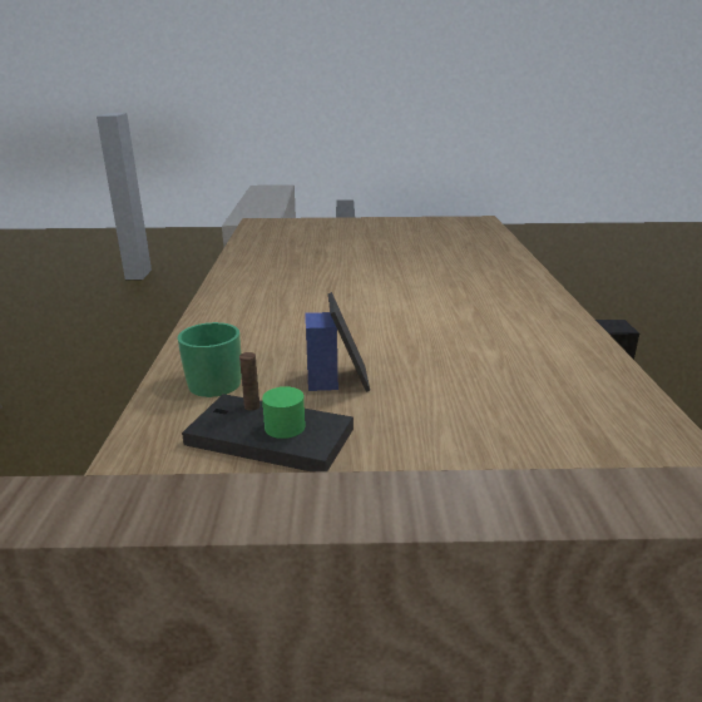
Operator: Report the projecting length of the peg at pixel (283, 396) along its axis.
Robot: roughly 0.041 metres
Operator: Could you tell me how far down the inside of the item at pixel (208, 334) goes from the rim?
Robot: roughly 0.073 metres
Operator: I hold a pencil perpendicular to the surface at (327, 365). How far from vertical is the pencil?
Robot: roughly 90 degrees
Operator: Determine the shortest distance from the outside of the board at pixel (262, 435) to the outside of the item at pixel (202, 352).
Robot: roughly 0.025 metres
